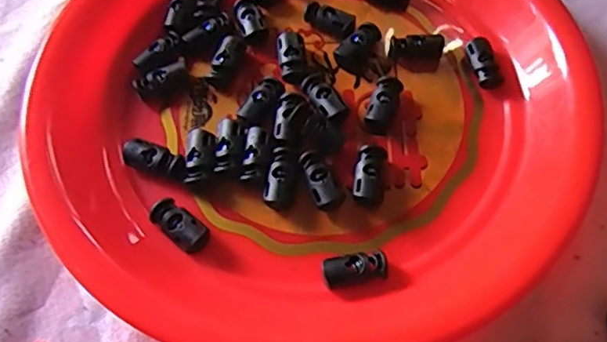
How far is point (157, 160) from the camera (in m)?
0.265
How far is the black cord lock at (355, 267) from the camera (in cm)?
24.7
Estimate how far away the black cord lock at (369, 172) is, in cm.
26.6
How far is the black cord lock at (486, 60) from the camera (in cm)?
29.8
